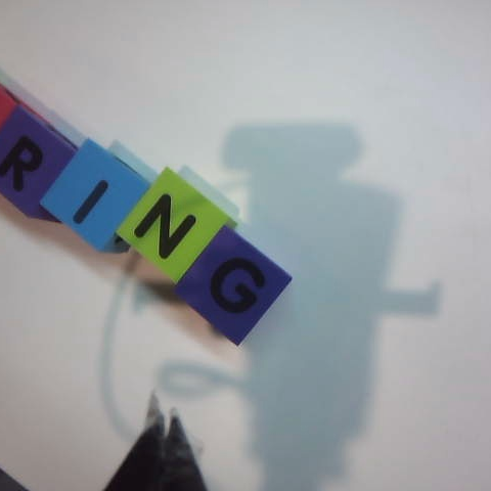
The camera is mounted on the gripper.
If the robot picked up the light blue block at (92, 196), which horizontal direction would it need to carry it to reach the purple block at (233, 283)? right
The purple block at (233, 283) doesn't move. Which direction in the frame, up or down, does the light blue block at (92, 196) have to travel to reach it? down
In this gripper camera view, is the purple block at (233, 283) too wide to fit between fingers that open to 0.9 inches? Yes
